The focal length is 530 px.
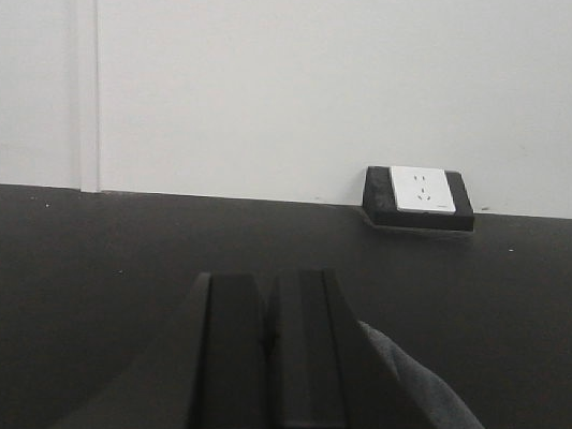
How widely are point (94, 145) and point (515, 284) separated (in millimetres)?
606

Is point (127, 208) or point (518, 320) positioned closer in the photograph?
point (518, 320)

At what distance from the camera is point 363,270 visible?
0.63 meters

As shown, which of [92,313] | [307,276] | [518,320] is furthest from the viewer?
[518,320]

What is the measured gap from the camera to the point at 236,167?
0.82 meters

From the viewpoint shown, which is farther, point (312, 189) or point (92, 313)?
point (312, 189)

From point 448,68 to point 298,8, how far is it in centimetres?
24.2

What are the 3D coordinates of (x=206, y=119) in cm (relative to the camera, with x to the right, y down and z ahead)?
(-12.1, -14.5, 79.6)

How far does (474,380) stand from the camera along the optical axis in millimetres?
458

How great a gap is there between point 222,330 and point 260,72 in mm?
720

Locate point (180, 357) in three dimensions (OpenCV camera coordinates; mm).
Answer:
(-17, 23, 86)

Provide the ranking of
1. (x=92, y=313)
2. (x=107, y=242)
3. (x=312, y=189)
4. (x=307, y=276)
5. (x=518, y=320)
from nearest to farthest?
(x=307, y=276) → (x=92, y=313) → (x=518, y=320) → (x=107, y=242) → (x=312, y=189)

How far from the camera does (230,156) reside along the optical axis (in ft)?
2.68

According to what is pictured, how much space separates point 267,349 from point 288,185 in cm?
74.9

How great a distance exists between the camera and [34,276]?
1.791 ft

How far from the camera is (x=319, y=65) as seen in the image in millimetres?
782

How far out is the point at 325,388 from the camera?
0.08m

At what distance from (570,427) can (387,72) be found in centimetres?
53.3

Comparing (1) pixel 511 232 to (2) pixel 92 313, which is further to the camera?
(1) pixel 511 232

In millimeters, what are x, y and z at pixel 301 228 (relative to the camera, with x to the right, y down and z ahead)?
(21, 20, 740)

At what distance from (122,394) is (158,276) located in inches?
20.15

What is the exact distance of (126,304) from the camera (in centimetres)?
51.3

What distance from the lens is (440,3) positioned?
0.77m
